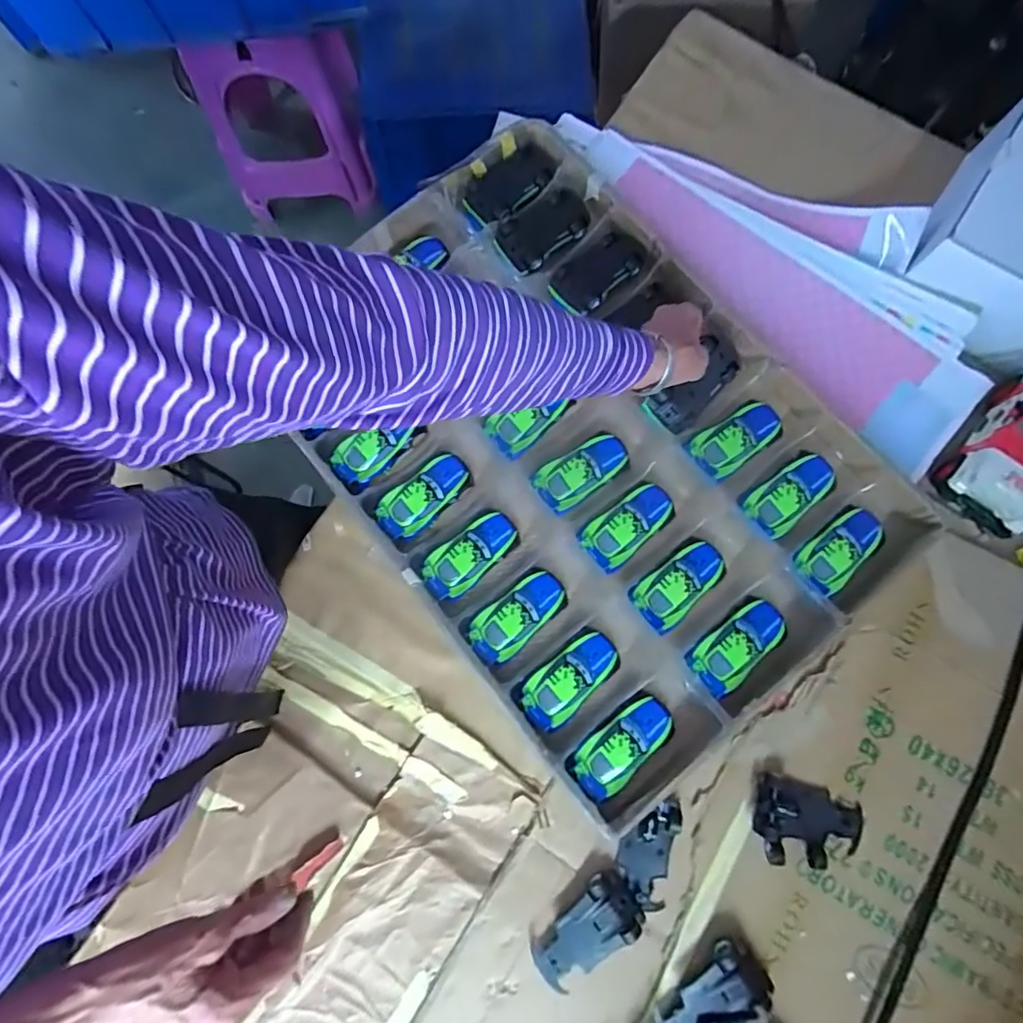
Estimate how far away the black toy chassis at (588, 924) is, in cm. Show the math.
Opposite edges: (535, 966), (633, 894)
Real size ≈ 11.5 cm
Apparent size = √((633 - 535)² + (966 - 894)²) = 122 px
Focal length ≈ 550 px
Distance = focal length × real size / apparent size = 550 × 11.5 / 122 = 51.8 cm
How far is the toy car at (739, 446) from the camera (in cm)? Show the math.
Opposite edges: (698, 465), (772, 408)
Real size ≈ 10.1 cm
Apparent size = √((772 - 698)² + (465 - 408)²) = 93 px
Distance = focal length × real size / apparent size = 550 × 10.1 / 93 = 59.7 cm
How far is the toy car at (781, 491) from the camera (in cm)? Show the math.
Opposite edges: (755, 523), (824, 458)
Real size ≈ 10.1 cm
Apparent size = √((824 - 755)² + (523 - 458)²) = 95 px
Distance = focal length × real size / apparent size = 550 × 10.1 / 95 = 58.5 cm
